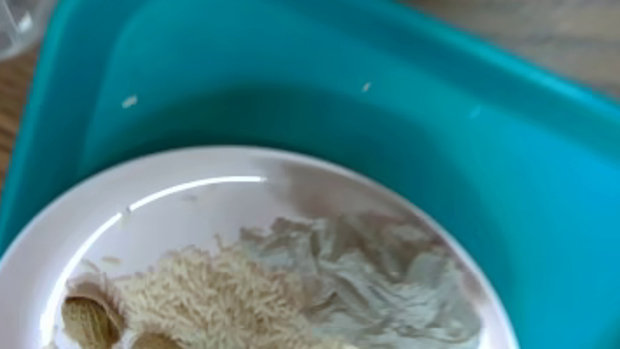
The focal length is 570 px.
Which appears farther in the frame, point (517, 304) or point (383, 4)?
point (517, 304)

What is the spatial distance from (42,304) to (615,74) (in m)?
0.21

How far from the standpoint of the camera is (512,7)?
17.3cm

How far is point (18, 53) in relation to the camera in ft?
0.62

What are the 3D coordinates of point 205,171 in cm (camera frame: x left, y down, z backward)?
(3.2, -0.1, -18.3)

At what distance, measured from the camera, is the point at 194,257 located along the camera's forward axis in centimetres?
19.5

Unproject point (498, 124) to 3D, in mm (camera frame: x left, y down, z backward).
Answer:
(-61, -16, -178)

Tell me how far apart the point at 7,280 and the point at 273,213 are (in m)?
0.09

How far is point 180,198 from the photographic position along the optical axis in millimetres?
192

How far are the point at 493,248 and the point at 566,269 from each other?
2.7cm

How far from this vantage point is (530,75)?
16.0cm

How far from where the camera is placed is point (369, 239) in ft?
0.53

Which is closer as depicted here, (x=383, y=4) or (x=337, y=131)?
(x=383, y=4)

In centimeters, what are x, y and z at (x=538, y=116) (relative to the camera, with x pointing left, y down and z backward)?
(-7.2, -1.8, -17.3)

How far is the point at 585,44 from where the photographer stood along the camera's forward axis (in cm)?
17.2

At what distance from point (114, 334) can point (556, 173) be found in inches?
6.29

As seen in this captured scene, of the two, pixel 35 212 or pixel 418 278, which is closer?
pixel 418 278

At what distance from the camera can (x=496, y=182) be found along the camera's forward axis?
0.598 ft

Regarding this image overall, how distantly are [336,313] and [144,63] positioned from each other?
0.10 meters

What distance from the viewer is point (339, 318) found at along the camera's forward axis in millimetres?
164

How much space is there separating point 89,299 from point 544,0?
0.586ft
